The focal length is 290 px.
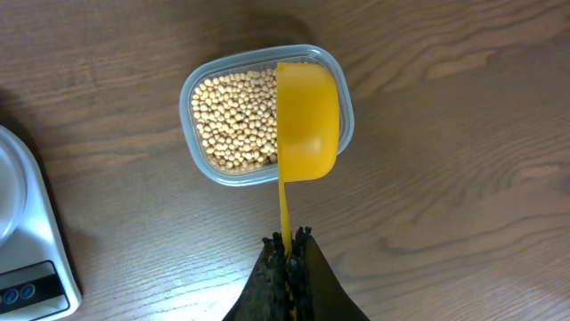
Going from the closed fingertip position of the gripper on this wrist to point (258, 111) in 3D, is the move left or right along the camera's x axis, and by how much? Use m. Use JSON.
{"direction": "left", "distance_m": 0.023}

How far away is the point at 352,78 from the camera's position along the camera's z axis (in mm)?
366

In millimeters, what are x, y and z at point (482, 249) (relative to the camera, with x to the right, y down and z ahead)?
(284, 128, 406)

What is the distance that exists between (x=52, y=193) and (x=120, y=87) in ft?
0.427

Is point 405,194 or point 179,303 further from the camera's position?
point 405,194

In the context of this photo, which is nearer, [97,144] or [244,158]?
[244,158]

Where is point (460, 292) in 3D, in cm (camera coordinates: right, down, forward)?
(24.9, 18.5, 39.8)

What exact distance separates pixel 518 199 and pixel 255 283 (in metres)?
0.499

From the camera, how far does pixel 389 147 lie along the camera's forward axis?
1.237ft

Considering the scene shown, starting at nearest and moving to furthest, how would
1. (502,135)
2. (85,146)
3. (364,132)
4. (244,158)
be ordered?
(244,158), (85,146), (364,132), (502,135)

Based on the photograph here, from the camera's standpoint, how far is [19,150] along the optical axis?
0.272m

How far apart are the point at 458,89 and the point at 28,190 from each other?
1.699 ft

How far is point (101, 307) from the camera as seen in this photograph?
306mm

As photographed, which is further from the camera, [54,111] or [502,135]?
[502,135]

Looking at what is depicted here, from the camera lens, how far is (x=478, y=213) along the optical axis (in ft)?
1.328

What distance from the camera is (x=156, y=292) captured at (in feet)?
1.042

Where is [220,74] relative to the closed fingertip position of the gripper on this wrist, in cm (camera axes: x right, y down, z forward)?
(-5.8, -11.4, 17.6)

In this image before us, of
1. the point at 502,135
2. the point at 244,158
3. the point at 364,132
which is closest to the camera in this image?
the point at 244,158

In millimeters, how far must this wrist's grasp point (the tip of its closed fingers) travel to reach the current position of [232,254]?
258

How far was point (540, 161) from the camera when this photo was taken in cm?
42.8

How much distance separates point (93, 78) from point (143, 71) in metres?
0.052

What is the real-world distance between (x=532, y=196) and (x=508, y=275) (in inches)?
4.78

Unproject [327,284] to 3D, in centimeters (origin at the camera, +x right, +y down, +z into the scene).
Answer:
(1.0, 2.8, 6.5)

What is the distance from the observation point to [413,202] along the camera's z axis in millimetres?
384

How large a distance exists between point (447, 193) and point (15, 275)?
19.65 inches

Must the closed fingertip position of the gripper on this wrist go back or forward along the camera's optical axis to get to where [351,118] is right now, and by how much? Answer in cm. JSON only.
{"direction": "forward", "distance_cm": 19.0}

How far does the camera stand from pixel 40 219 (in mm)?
275
